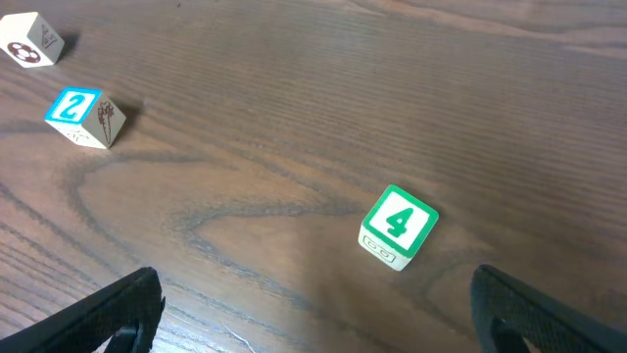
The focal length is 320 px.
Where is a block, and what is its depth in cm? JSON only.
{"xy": [399, 221], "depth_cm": 16.0}
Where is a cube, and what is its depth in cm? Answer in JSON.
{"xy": [31, 42], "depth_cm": 25.6}
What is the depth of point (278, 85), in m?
0.248
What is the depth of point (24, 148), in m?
0.237
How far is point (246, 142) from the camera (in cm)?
22.5
